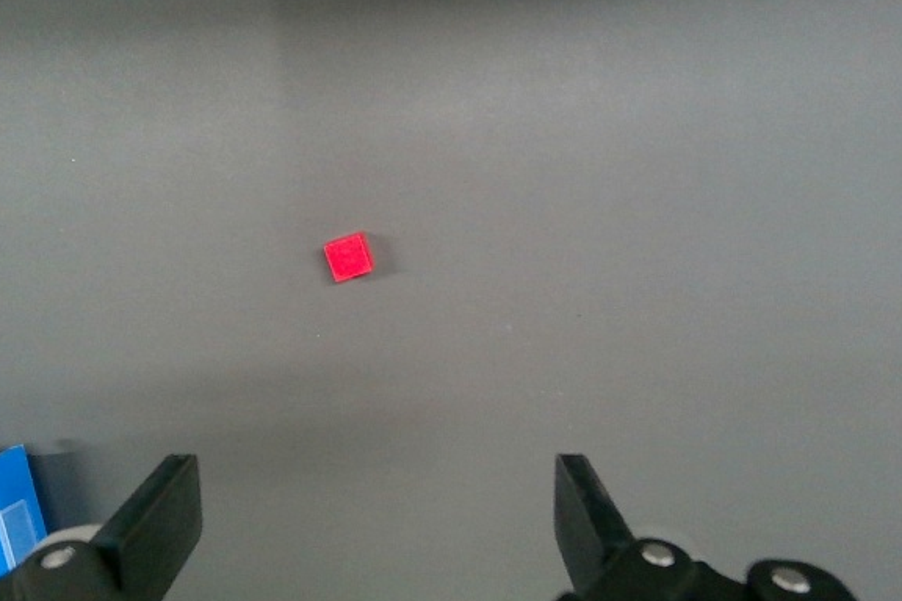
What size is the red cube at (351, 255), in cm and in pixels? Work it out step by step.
Real size ~ 4.0 cm
Endpoints: (330, 263), (368, 250)
Size in the image = sqrt((368 - 330)**2 + (263 - 250)**2) = 40 px
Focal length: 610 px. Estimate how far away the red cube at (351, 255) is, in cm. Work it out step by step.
Distance = focal length * real size / size in the image = 610 * 4.0 / 40 = 61.0 cm
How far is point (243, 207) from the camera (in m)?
0.595
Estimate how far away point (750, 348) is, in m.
0.613
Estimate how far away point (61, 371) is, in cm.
61.7
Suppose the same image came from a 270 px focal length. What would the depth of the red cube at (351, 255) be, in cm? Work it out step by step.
Distance = focal length * real size / size in the image = 270 * 4.0 / 40 = 27.0 cm
